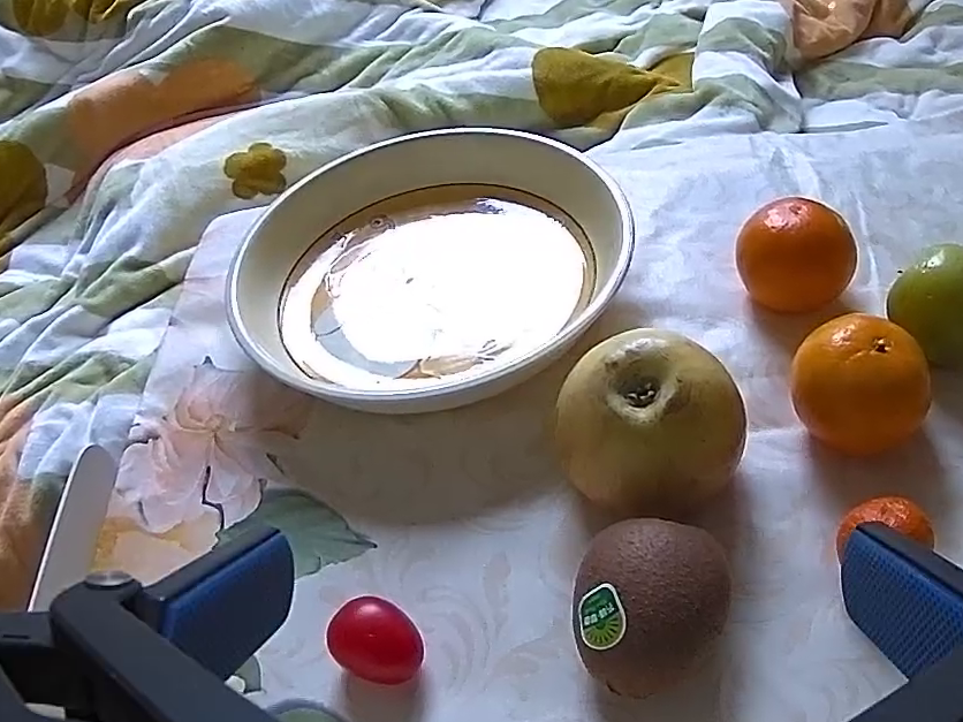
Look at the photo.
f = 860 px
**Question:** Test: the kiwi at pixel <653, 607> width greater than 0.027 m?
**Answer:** Yes.

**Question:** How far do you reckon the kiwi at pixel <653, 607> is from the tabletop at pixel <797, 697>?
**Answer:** About 0.063 m.

